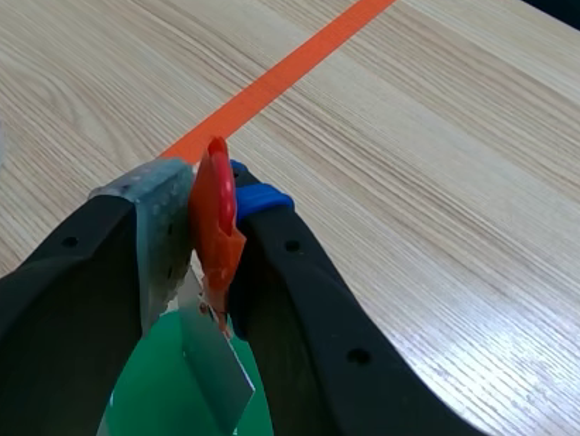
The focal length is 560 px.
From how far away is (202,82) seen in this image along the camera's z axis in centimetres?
35.8

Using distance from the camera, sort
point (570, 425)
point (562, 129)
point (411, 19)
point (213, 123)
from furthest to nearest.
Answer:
1. point (411, 19)
2. point (562, 129)
3. point (213, 123)
4. point (570, 425)

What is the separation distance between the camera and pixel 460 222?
32.8cm

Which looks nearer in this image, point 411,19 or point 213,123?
point 213,123

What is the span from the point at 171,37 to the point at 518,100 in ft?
0.797

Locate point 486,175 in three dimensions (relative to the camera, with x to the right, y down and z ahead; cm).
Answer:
(12.0, -2.7, 34.6)

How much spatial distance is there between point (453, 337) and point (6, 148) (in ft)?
0.898

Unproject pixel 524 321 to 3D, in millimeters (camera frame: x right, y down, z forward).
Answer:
(122, 53, 303)

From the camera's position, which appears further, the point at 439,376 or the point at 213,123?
the point at 213,123

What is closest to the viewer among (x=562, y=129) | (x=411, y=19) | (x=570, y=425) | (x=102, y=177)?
(x=570, y=425)

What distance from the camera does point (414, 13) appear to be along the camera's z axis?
41.2cm

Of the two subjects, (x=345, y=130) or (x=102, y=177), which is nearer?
(x=102, y=177)

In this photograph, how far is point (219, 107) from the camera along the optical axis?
0.349 metres

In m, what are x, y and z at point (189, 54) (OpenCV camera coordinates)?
(-0.069, -0.113, 0.369)

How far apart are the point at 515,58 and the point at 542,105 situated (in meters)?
0.043

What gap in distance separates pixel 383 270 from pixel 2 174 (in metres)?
0.224

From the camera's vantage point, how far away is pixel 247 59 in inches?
14.66

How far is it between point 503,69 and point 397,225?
157mm

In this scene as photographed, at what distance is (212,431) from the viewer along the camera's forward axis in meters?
0.243

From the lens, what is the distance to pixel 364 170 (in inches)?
13.32

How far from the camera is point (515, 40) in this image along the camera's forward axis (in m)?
0.408

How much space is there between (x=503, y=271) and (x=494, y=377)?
0.059 metres

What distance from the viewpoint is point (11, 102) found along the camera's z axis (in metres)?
0.334
